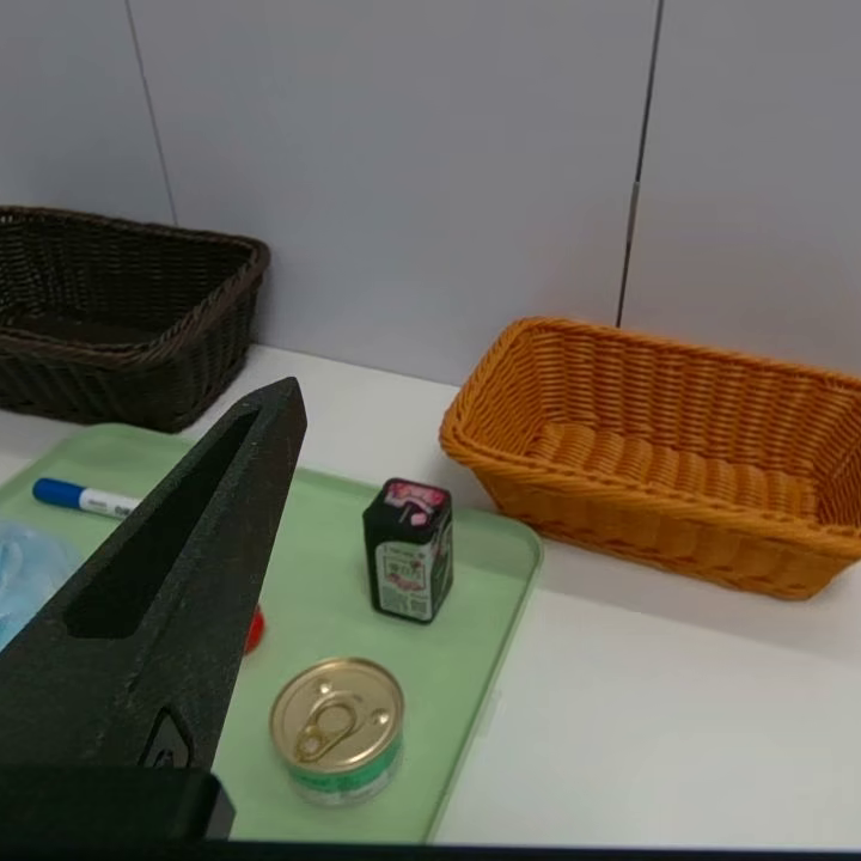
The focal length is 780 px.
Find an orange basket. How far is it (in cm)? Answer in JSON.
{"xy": [703, 462], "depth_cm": 61.2}
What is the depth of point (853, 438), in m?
0.57
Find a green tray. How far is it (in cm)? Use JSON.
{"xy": [444, 655], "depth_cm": 45.9}
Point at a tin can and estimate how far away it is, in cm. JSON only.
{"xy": [337, 713], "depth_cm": 38.6}
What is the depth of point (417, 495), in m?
0.45
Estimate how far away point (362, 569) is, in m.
0.51
